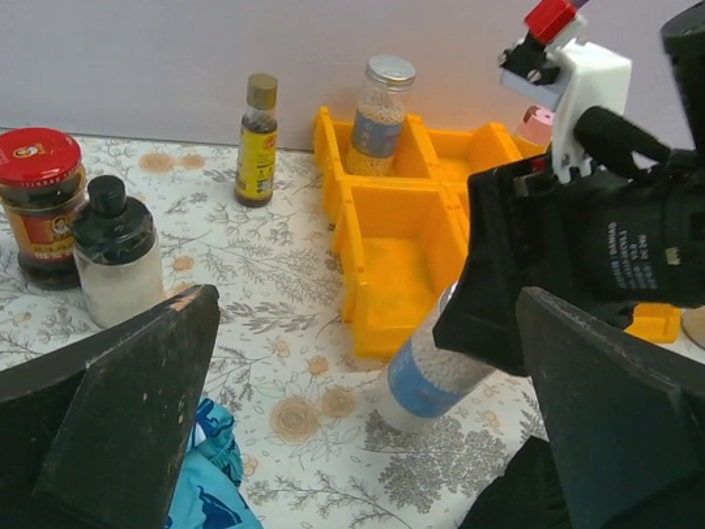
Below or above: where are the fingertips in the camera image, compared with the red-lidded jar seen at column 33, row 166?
below

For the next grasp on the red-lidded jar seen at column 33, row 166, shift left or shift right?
left

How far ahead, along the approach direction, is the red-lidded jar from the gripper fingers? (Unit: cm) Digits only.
19.8

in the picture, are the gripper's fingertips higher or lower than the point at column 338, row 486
higher

